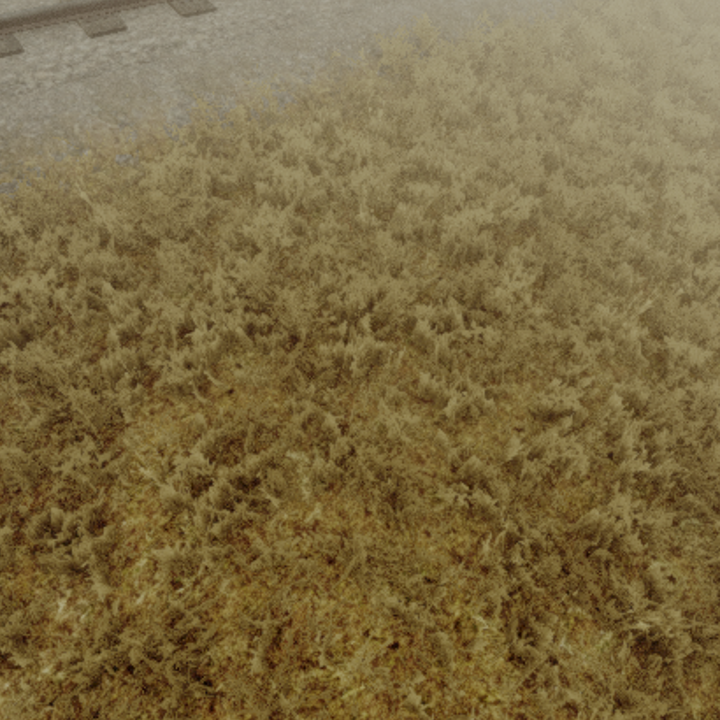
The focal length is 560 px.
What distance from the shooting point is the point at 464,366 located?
5.53m

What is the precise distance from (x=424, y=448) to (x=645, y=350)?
8.41 ft

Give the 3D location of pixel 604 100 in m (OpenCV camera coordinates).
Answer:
(3.55, -3.75, 7.46)

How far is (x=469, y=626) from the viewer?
4.34 metres

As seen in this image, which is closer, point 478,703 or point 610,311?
point 478,703

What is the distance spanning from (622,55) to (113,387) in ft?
29.4

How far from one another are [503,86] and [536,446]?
565cm

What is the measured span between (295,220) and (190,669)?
419 cm

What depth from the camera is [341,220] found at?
654cm

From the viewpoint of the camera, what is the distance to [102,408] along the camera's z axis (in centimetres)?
490

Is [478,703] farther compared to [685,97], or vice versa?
[685,97]

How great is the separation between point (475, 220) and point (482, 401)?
2.38 m

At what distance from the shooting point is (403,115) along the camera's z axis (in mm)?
7120

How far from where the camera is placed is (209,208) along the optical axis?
5993mm

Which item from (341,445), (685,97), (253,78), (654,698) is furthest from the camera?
(685,97)

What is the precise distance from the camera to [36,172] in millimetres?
5920

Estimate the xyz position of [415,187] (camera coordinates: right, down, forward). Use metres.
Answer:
(0.67, -2.05, 6.38)

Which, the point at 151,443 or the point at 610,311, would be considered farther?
the point at 610,311

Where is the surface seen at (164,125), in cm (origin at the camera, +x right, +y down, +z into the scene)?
(-230, -282, 671)

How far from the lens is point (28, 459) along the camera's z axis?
4605 millimetres

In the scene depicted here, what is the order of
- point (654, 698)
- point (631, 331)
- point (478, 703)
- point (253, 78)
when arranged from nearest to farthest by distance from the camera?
1. point (654, 698)
2. point (478, 703)
3. point (631, 331)
4. point (253, 78)

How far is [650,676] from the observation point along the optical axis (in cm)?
394

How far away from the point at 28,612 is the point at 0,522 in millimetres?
767
